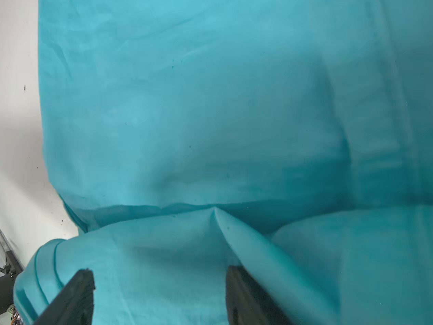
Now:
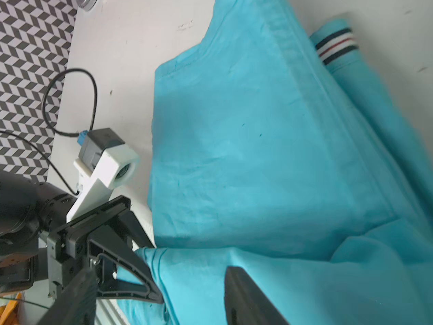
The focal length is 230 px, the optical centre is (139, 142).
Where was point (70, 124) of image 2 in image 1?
[0, 131]
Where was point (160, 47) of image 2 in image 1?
hidden
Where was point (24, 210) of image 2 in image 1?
moved
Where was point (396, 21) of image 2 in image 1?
out of view
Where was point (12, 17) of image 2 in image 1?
out of view
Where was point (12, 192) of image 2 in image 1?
moved
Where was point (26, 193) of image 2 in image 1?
moved
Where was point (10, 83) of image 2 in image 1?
out of view
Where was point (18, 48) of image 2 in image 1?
out of view
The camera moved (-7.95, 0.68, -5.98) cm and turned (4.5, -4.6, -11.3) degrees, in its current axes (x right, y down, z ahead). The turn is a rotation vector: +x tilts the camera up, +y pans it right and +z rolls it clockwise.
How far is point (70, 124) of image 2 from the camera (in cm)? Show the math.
Match in image 1: (0, 131)
Lens distortion: small
Without the rotation = (0, 131) rotated by (-4.5, 4.6, 11.3) degrees = (27, 125)
Shift in x = 27 - 70 = -43 px
Pixels from centre = 27 - 139 = -112 px
Depth = (focal length · move right - pixels from centre · move ahead) / shift = (230 · (-7.95) - (-112) · (-5.98)) / (-43) = (-1828.5 - 669.76) / (-43) = -2498.26 / (-43) = 58.1 cm
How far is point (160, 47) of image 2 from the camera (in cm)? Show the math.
Match in image 1: hidden, so can't triangulate
Depth ≈ 34.3 cm
